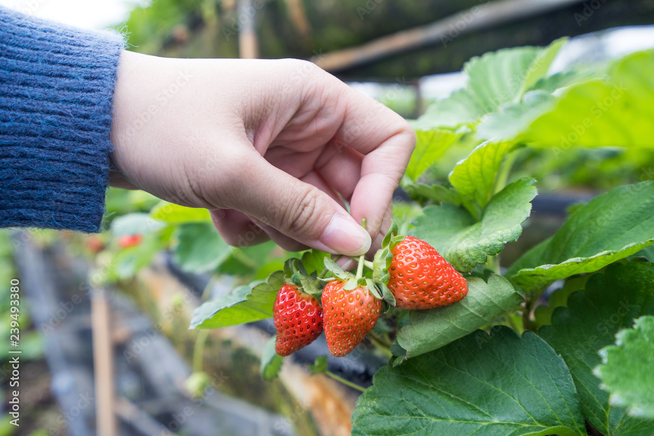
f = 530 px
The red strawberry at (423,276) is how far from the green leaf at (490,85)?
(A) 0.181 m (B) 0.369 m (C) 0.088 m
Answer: A
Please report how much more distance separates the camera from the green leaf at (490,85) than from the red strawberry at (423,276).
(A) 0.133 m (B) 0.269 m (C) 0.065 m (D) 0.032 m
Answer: A
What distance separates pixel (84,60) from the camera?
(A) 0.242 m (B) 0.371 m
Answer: A
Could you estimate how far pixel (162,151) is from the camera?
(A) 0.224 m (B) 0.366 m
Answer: A
